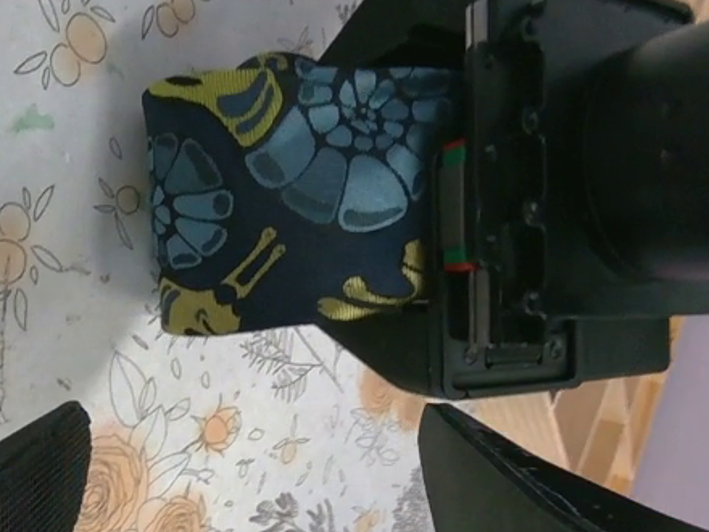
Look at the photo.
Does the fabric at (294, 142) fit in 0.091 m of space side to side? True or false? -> true
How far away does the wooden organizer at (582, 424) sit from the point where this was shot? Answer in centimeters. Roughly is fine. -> The range from the camera to the wooden organizer at (582, 424) is 54 cm.
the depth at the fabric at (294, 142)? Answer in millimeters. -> In this image, the depth of the fabric at (294, 142) is roughly 157 mm.
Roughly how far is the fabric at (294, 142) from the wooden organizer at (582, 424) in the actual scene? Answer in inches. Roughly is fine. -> Measured in 3D, the distance from the fabric at (294, 142) to the wooden organizer at (582, 424) is 19 in.
